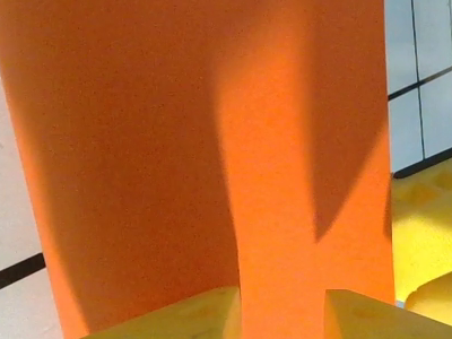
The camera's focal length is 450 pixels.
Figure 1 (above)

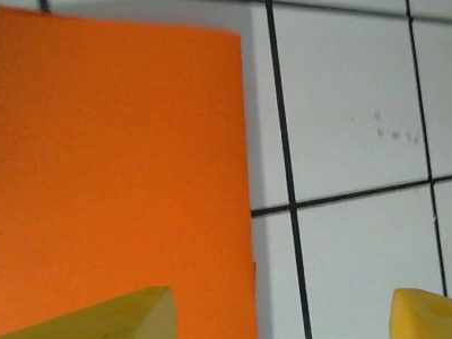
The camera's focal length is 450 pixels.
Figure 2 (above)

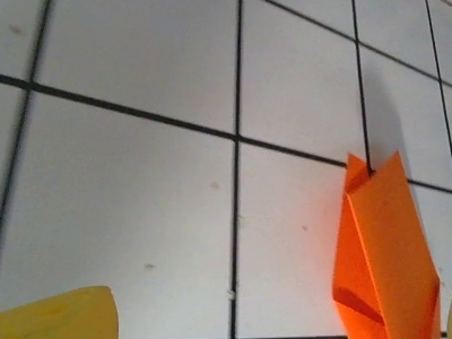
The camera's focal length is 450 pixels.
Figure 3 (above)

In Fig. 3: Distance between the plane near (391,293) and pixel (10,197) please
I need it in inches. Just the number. 7.2
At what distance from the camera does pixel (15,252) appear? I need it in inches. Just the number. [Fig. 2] 6.4
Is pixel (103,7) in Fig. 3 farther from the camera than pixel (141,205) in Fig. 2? yes
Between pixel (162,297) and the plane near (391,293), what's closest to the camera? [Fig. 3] pixel (162,297)
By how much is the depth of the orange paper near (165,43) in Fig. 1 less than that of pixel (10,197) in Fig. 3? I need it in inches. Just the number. 3.7
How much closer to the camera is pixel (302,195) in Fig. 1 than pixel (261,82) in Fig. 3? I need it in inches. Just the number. 6.2
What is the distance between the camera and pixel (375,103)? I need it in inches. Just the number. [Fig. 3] 12.0
